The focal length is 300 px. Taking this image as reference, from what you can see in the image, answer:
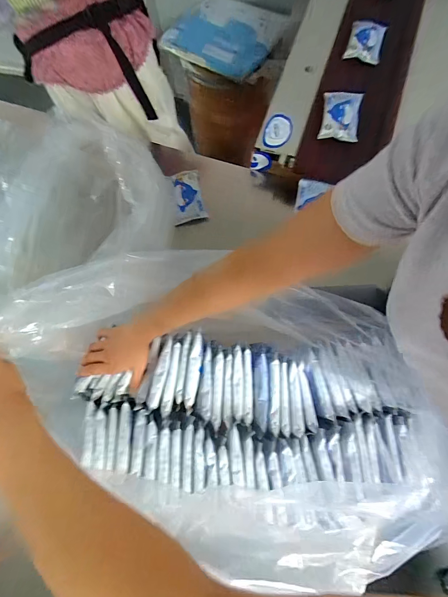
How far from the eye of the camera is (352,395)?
493mm

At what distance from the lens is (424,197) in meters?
0.22

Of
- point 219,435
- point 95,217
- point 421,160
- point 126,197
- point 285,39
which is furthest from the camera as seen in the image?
point 285,39

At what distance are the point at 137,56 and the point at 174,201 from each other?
0.35 metres

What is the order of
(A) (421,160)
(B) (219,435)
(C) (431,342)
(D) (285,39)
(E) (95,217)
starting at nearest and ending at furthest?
(A) (421,160), (C) (431,342), (B) (219,435), (E) (95,217), (D) (285,39)

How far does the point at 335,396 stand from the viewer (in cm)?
49.8

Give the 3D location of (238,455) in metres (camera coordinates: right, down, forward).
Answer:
(0.022, 0.244, 0.462)

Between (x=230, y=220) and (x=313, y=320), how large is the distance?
1.925 ft

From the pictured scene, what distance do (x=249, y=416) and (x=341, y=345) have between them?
19.5cm

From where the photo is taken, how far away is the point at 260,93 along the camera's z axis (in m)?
1.27

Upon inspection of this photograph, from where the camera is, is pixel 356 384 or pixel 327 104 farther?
pixel 327 104

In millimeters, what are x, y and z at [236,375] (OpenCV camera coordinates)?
(21, 130, 502)

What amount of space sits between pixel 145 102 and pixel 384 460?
3.217 ft

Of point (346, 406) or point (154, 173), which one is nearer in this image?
point (346, 406)

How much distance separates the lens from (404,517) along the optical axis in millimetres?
346

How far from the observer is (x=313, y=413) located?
491 millimetres

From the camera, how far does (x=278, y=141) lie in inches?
28.39

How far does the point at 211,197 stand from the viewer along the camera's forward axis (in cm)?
91.5

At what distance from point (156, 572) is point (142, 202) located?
695mm

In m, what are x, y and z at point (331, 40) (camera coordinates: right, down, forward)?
(0.372, -0.895, 1.031)

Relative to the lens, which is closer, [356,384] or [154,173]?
[356,384]

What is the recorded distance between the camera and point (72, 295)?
0.33 m

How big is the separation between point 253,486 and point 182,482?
0.11 metres
